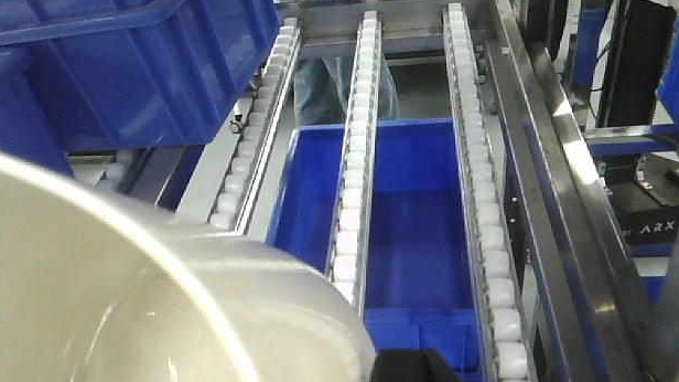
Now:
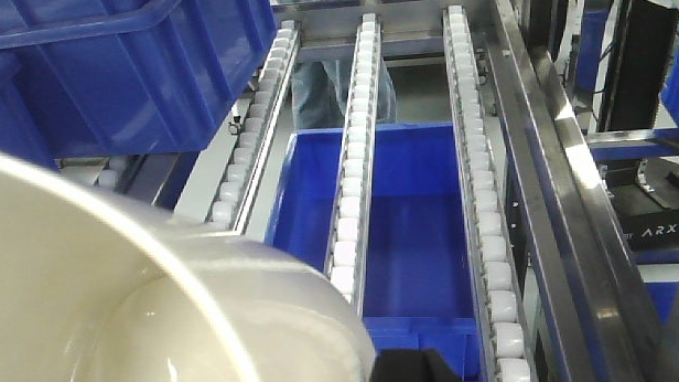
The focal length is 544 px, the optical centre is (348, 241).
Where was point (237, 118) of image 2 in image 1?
[239, 117]
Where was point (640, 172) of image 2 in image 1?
[639, 170]
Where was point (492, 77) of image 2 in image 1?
[491, 75]
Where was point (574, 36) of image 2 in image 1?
[572, 35]
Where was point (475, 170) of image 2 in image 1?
[474, 163]
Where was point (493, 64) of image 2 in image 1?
[492, 61]
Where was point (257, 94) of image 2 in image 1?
[260, 90]
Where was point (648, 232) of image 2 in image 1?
[646, 229]
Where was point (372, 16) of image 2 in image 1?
[373, 13]
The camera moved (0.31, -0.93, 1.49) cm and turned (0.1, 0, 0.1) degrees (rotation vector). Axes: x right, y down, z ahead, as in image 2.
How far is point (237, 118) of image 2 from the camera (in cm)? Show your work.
In image 1: (239, 117)
Lens distortion: small
Without the rotation = (239, 117) rotated by (-0.1, 0, -0.1) degrees = (239, 118)
Disparity in x = 239 - 237 = 2 px, too small to triangulate
Depth ≈ 80.2 cm
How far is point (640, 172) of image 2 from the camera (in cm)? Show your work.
In image 1: (639, 170)
Lens distortion: small
Without the rotation = (639, 170) rotated by (-0.1, 0, -0.1) degrees = (639, 170)
Disparity in y = 170 - 172 = -2 px, too small to triangulate
Depth ≈ 162.8 cm
